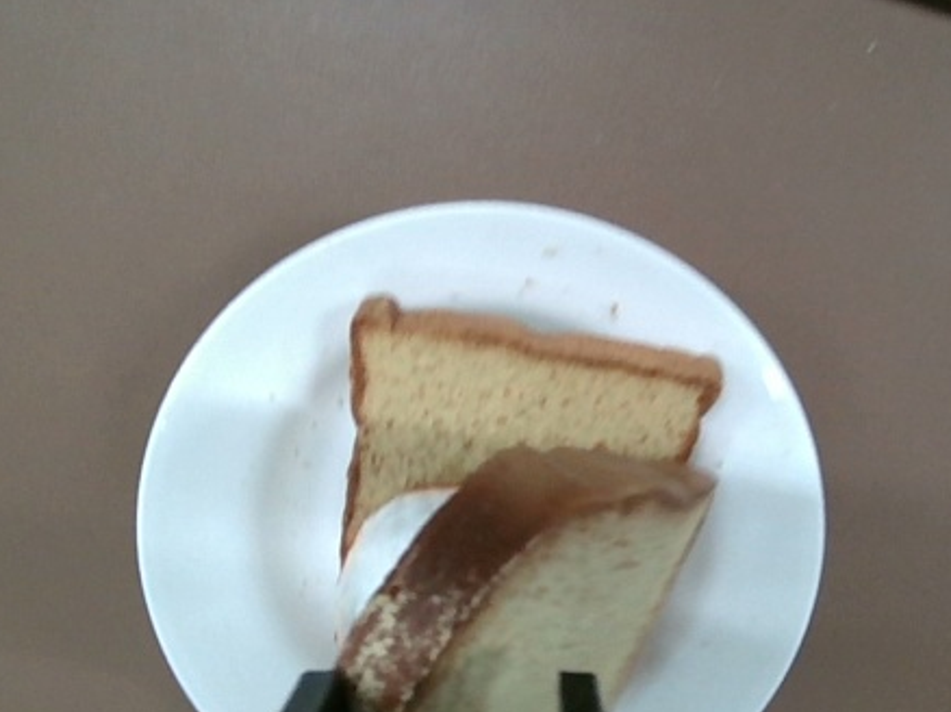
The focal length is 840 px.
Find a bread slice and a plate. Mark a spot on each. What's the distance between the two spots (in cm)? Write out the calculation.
Bread slice: pixel (454, 389), depth ≈ 26.1 cm
Plate: pixel (242, 478), depth ≈ 28.0 cm
Offset across the image ≈ 7.8 cm
Depth offset = 28.0 − 26.1 = 1.9 cm
Straight-line distance = √(offset across the image² + depth offset²) = √(7.8² + 1.9²) = 8.0 cm
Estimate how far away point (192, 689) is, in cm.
28.4
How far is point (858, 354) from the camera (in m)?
0.301
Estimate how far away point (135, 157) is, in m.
0.279
